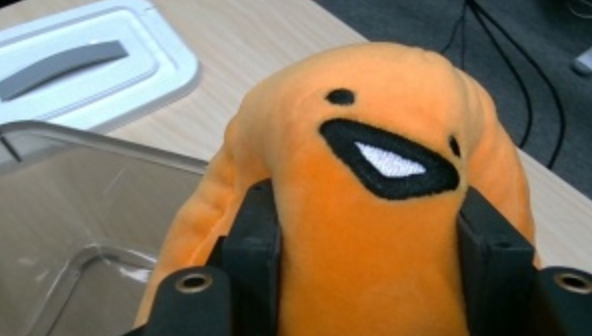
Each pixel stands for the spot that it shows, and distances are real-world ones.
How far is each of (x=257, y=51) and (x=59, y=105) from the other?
210 mm

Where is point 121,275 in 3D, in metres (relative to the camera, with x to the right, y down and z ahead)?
(-0.138, 0.085, 0.350)

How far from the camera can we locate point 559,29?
1.608 m

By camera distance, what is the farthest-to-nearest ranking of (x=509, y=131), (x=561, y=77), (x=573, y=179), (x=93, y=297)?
(x=561, y=77) > (x=509, y=131) > (x=573, y=179) > (x=93, y=297)

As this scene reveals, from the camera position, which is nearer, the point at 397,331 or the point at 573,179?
the point at 397,331

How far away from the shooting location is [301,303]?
7.5 centimetres

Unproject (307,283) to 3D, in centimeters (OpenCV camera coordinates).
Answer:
(0.2, 2.0, 7.5)

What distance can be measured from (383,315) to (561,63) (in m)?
1.751

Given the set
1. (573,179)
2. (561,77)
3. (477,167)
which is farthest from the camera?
(561,77)

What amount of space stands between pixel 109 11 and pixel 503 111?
3.963 feet

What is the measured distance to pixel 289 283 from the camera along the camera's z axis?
0.076m

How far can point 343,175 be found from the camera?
7.8cm

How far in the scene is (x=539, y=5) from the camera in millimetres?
1685

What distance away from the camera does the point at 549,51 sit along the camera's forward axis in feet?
5.031

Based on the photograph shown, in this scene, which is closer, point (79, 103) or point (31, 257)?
point (31, 257)

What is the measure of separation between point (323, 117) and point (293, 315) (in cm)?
3.7

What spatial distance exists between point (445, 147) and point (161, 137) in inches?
15.07

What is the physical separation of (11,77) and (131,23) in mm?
135

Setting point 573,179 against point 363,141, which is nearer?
point 363,141

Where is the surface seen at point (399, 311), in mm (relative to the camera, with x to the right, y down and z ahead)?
(18, 25, 73)

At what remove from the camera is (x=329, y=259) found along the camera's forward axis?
2.94 inches

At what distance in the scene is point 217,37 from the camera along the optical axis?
51.3 centimetres

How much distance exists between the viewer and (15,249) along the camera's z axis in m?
0.358
